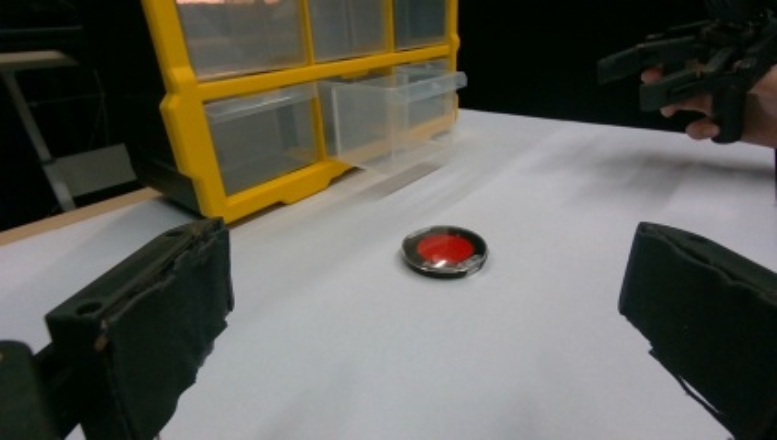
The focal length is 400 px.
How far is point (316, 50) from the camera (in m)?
0.382
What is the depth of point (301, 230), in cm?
34.0
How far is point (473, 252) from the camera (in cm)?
28.2
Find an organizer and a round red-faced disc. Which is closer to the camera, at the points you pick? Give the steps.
Organizer: at (312, 83), depth ≈ 37.9 cm
Round red-faced disc: at (444, 250), depth ≈ 28.6 cm
Compare the depths: 28.6 < 37.9
Closer: round red-faced disc
